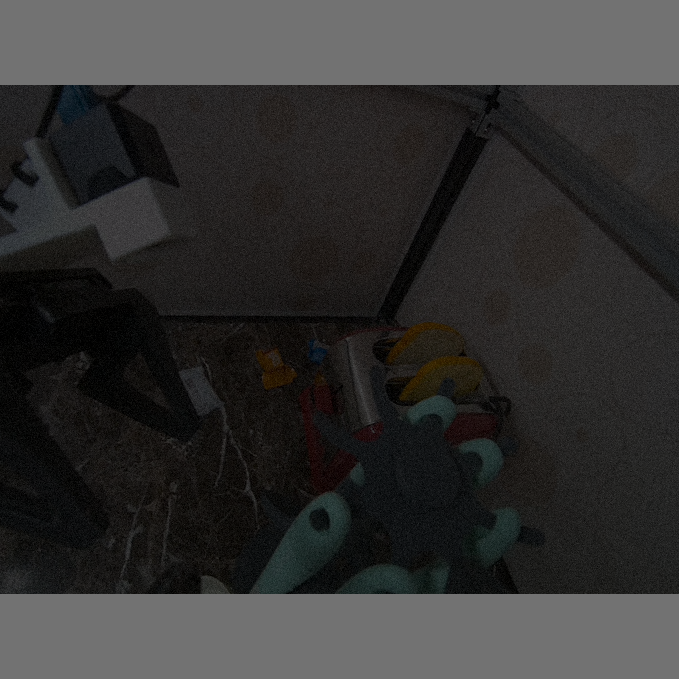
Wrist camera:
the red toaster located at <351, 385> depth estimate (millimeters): 470
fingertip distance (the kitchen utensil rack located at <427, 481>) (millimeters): 67
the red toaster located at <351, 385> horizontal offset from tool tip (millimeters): 33 to the right
